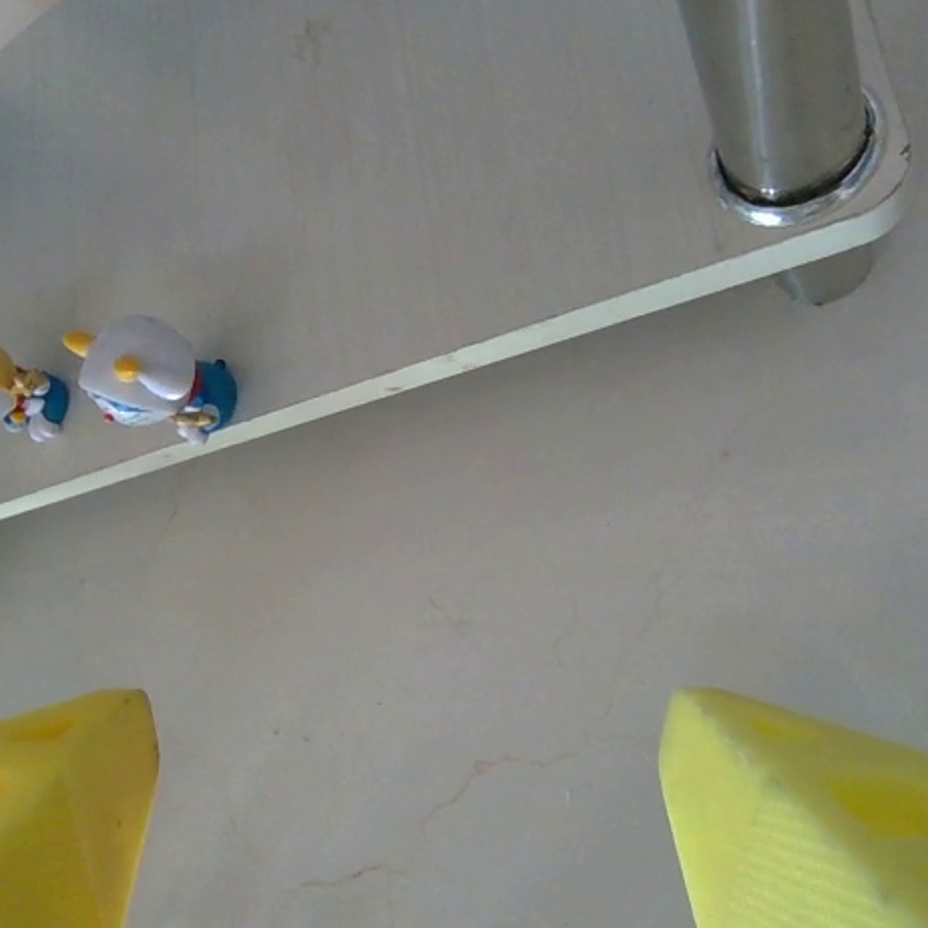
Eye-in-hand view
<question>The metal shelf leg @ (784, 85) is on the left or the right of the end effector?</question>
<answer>Should be right.</answer>
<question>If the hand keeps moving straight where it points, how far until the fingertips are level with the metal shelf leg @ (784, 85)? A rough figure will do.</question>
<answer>Roughly 7 cm ahead of the tips.</answer>
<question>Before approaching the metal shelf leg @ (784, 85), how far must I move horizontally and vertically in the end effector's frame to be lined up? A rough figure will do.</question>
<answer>It's 6 cm to the right and 7 cm up.</answer>
